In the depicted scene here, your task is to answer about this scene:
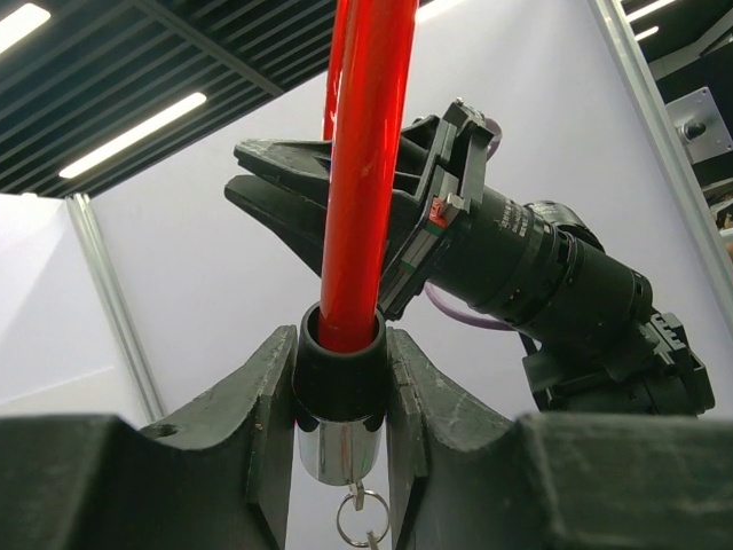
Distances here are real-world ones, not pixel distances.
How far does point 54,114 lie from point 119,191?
2.299m

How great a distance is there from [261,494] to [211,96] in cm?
334.0

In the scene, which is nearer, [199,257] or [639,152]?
[639,152]

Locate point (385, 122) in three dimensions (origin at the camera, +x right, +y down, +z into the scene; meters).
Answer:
(0.003, -0.027, 0.088)

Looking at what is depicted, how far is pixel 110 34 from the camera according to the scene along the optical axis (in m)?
2.352

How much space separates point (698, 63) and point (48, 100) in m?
2.968

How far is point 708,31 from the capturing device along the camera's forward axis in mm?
4389

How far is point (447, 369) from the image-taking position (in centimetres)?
84.9

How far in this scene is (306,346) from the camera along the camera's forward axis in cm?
11.1

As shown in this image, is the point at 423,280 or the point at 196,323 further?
the point at 196,323

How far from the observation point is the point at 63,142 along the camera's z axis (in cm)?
302.1

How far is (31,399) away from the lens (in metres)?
0.762

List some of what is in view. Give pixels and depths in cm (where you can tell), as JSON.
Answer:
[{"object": "small key", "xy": [356, 495]}, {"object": "key ring", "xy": [362, 533]}, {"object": "red cable lock", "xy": [362, 172]}, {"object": "chrome cylinder", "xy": [339, 450], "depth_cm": 12.1}]

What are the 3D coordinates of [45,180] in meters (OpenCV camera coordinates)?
(-2.220, -0.653, 3.313)

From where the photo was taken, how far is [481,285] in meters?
0.240

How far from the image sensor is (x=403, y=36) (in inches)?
3.31

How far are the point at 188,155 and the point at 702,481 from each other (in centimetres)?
101.5

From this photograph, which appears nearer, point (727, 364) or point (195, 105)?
point (727, 364)
